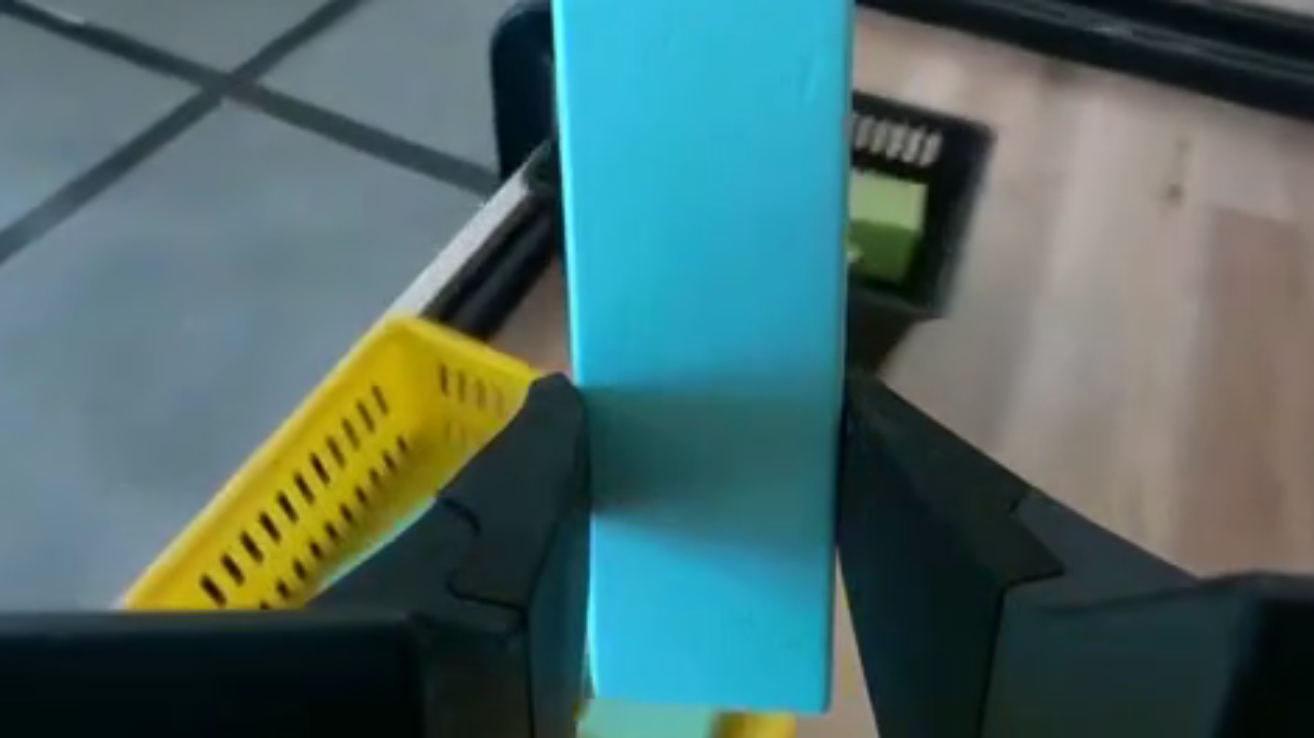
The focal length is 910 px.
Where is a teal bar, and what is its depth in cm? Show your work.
Location: (703, 236)
Edge pixels: (571, 323), (842, 316)
Size in pixels = √((842 - 571)² + (323 - 316)²) = 271 px
Physical size ≈ 2.9 cm
Depth = focal length · physical size / size in pixels = 910 · 2.9 / 271 = 9.7 cm
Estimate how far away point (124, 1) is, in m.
2.215
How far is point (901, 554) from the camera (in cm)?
8.0
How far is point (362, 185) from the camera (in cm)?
170.9
